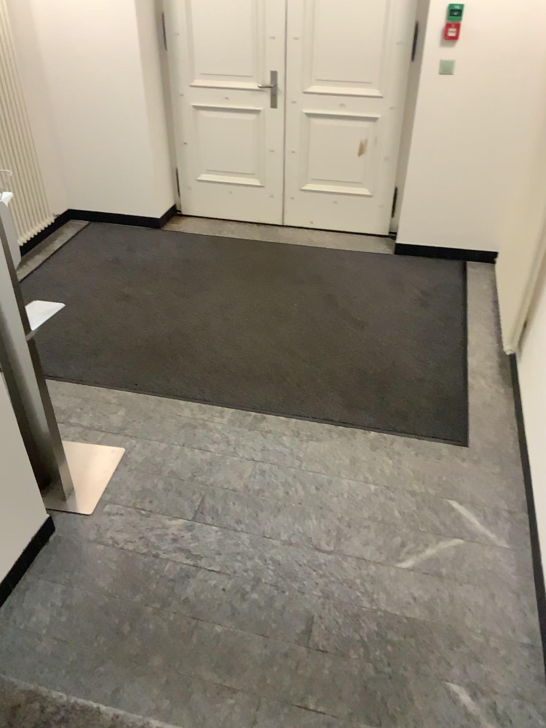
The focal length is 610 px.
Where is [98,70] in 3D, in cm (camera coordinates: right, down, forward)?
(-124, -209, 431)

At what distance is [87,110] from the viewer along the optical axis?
14.8 feet

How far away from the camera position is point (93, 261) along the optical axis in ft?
14.6

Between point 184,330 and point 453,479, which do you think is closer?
point 453,479

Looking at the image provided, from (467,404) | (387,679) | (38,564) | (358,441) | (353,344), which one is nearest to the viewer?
(387,679)

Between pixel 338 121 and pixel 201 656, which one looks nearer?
pixel 201 656

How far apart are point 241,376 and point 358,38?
2.45 metres

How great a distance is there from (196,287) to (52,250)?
1.14 metres

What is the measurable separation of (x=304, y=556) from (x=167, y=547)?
0.55m

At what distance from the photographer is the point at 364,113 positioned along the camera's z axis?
4.29m

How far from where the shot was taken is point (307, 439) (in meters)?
2.99

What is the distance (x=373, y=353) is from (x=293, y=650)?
73.5 inches

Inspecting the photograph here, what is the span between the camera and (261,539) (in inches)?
98.2

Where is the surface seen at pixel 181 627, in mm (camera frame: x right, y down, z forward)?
(-325, 938, 2181)

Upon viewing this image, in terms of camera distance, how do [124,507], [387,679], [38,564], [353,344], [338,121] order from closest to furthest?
[387,679]
[38,564]
[124,507]
[353,344]
[338,121]

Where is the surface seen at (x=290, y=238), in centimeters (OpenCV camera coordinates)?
(14, -100, 487)

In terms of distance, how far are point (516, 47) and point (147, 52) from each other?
2413 millimetres

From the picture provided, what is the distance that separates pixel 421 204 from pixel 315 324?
1273mm

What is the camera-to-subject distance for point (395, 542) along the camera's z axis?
249cm

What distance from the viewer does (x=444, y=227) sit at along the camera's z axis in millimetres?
4354

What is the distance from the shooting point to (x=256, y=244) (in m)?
4.76

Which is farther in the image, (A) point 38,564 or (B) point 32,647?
(A) point 38,564

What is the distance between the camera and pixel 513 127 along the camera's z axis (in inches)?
151
